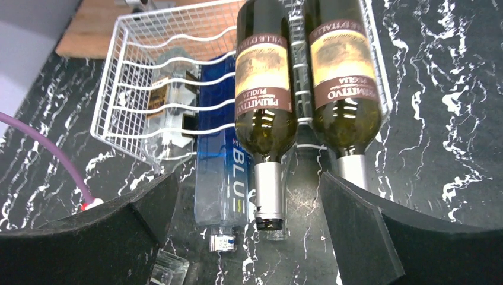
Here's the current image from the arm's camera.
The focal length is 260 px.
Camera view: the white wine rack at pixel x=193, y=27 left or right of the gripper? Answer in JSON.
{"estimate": "left"}
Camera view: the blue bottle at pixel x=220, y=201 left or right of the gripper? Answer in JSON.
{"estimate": "left"}
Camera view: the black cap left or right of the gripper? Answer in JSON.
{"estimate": "right"}
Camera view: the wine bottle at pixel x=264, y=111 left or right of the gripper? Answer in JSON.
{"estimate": "right"}
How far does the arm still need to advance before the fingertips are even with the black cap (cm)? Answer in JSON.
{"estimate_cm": 2.2}
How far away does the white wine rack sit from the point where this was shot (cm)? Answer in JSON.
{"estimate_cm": 48.2}
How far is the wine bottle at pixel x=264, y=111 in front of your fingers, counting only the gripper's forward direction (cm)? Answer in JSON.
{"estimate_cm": 12.1}
